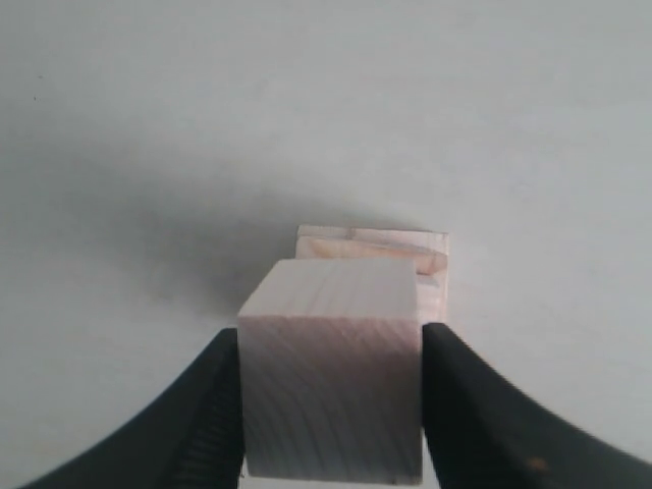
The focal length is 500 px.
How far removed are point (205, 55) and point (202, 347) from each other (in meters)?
0.208

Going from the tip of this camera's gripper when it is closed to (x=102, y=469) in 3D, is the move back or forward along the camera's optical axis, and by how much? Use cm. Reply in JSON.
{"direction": "back", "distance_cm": 5.4}

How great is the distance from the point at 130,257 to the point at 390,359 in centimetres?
30.1

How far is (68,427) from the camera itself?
0.370 metres

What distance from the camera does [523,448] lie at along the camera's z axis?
68 millimetres

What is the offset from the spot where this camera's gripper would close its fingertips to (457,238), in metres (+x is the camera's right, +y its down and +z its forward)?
(0.085, -0.025, 0.207)

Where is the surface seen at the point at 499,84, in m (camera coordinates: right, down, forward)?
(0.113, -0.091, 0.327)

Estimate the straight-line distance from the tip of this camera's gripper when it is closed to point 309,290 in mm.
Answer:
19

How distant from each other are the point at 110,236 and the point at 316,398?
30.2 cm

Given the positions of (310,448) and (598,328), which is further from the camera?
(598,328)

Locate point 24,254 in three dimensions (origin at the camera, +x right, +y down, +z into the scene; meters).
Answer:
(-0.224, 0.022, 0.380)

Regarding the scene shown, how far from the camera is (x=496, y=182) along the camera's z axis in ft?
1.065

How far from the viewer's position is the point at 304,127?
13.66 inches

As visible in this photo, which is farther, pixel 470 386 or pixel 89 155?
pixel 89 155

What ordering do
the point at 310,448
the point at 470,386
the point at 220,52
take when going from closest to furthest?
the point at 470,386 < the point at 310,448 < the point at 220,52

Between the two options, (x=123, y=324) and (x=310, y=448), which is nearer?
(x=310, y=448)

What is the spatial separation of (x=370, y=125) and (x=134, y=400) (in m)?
0.256

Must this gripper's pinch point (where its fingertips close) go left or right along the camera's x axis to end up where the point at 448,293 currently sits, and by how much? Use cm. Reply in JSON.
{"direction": "right", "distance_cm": 7.9}

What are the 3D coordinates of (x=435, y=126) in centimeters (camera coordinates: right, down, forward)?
(7.3, -6.5, 33.2)

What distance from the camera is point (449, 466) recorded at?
99 mm

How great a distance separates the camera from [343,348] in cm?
10.8

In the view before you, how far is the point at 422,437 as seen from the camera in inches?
4.27

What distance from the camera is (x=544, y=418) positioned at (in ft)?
0.254

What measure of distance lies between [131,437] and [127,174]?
0.322 meters

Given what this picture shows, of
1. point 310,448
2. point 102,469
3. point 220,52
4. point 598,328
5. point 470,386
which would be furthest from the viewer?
point 220,52

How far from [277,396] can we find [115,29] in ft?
1.148

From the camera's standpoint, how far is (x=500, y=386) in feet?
0.286
